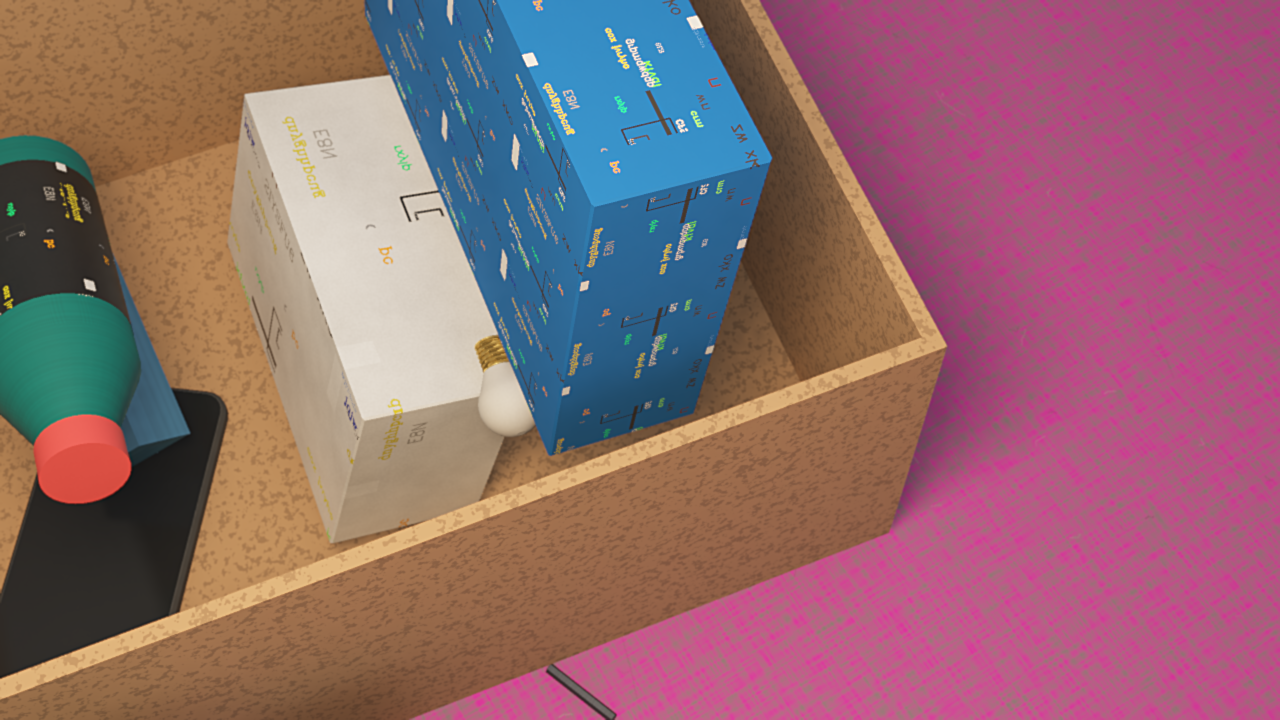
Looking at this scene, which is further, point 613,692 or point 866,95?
point 866,95

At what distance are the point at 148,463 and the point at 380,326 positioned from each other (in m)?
0.15

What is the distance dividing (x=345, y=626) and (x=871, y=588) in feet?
0.78

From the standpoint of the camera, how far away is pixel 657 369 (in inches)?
23.64

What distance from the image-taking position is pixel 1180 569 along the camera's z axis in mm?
729

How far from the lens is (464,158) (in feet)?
2.05

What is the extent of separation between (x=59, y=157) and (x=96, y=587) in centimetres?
17.7

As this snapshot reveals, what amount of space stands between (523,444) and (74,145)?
24.5cm

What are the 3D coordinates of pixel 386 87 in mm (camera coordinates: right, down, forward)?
(-104, -112, 721)

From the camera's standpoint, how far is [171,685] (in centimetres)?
57.9

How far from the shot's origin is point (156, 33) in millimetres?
747

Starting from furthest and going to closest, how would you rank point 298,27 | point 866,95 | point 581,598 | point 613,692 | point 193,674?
point 866,95
point 298,27
point 613,692
point 581,598
point 193,674

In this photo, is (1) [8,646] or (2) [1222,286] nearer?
(1) [8,646]

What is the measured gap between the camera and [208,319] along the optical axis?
2.576 ft

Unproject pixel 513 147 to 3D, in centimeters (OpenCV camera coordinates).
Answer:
(-4.0, -6.8, 56.0)

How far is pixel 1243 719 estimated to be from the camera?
70.0 cm

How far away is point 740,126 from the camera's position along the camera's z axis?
0.52m
